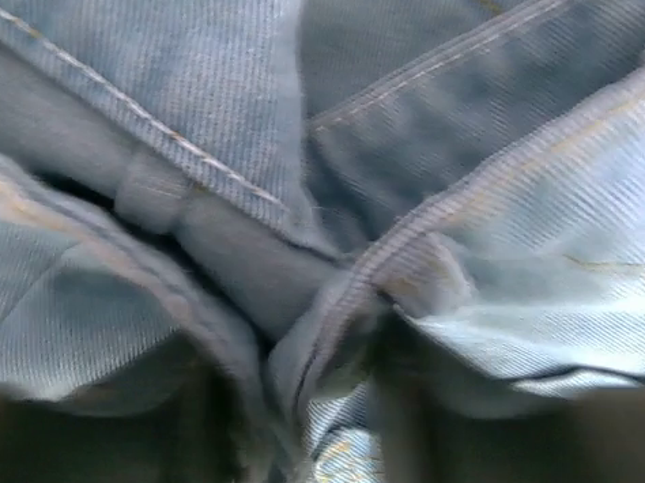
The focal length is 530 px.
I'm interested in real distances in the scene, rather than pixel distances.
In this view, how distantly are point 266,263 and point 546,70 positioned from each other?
0.084 m

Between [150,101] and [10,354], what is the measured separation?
7.1 centimetres

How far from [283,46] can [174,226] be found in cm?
4.6

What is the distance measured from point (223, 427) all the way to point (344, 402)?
47 mm

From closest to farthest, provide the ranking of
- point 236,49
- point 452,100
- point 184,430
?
point 184,430
point 236,49
point 452,100

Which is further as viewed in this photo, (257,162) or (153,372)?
(257,162)

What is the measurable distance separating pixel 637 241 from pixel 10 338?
5.81 inches

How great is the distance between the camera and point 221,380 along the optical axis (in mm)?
99

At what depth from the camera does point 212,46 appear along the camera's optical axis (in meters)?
0.108

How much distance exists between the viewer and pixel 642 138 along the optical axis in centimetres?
10.9

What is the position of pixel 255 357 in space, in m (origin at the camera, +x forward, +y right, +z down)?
(0.119, -0.015, 0.026)

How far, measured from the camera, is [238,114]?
0.364 ft

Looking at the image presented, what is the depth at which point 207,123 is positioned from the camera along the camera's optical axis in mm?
110

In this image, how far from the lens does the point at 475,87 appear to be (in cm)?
13.2

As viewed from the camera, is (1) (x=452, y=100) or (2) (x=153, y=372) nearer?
(2) (x=153, y=372)

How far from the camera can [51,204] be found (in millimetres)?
112

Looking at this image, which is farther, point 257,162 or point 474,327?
point 474,327

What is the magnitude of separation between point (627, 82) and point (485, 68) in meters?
0.033

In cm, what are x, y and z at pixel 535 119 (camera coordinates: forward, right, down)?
(13.3, 5.4, -3.1)

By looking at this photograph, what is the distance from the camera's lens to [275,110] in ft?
0.375

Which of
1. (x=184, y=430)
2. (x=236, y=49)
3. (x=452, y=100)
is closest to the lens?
(x=184, y=430)

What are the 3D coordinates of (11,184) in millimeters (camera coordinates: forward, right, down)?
(111, -66, -12)

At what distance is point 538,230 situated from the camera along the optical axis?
0.381 ft
